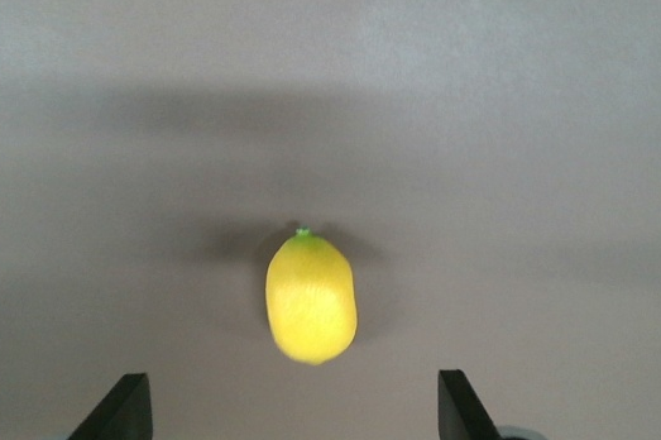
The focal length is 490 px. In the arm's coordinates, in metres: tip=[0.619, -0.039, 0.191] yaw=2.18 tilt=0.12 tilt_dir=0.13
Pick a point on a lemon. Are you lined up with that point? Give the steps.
Lemon: at (309, 278)
Going straight down, the gripper lands at: (325, 223)
Error right in the image ~ -0.007 m
Error up in the image ~ -0.019 m
Image right, in the arm's axes = (cos(yaw), sin(yaw)) = (cos(2.18), sin(2.18)) = (-0.572, 0.820)
Image up, in the arm's axes = (-sin(yaw), cos(yaw)) = (-0.820, -0.572)
Move = error right * image right + error up * image up = -0.007 * (-0.572, 0.820) + (-0.019) * (-0.820, -0.572) = (0.020, 0.005) m
Goal = tip + move = (0.619, -0.039) + (0.020, 0.005) = (0.639, -0.034) m
Length of the move = sqrt(0.020**2 + 0.005**2) = 0.021 m
Lined up (within 0.02 m)? 0.021 >= 0.02, so no
